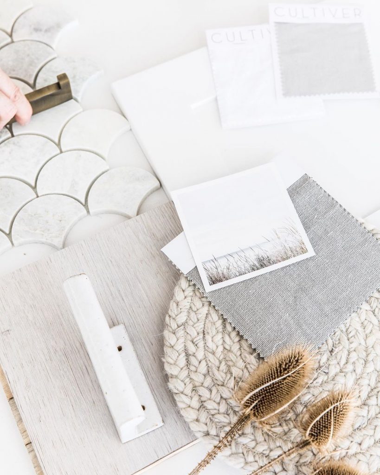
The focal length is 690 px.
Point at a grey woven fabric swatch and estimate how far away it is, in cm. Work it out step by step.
Pixel: (323, 59)
Endpoints: (279, 52), (371, 65)
Size in the image = √((371 − 279)² + (65 − 52)²) = 93 px
Real size ≈ 9.6 cm
Depth = focal length × real size / size in the image = 690 × 9.6 / 93 = 71.2 cm
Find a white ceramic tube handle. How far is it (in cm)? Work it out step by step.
Pixel: (104, 355)
Endpoints: (74, 275), (133, 429)
Size in the image = √((133 − 74)² + (429 − 275)²) = 165 px
Real size ≈ 11.8 cm
Depth = focal length × real size / size in the image = 690 × 11.8 / 165 = 49.3 cm
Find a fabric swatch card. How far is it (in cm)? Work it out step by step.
Pixel: (251, 80)
Endpoints: (215, 29), (280, 121)
Size in the image = √((280 − 215)² + (121 − 29)²) = 113 px
Real size ≈ 11.4 cm
Depth = focal length × real size / size in the image = 690 × 11.4 / 113 = 69.6 cm
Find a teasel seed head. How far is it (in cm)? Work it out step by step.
Pixel: (276, 383)
Endpoints: (243, 412), (310, 352)
Size in the image = √((310 − 243)² + (412 − 352)²) = 90 px
Real size ≈ 6.3 cm
Depth = focal length × real size / size in the image = 690 × 6.3 / 90 = 48.3 cm
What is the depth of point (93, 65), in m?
0.700
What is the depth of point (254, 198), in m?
0.622
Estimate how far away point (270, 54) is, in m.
0.711
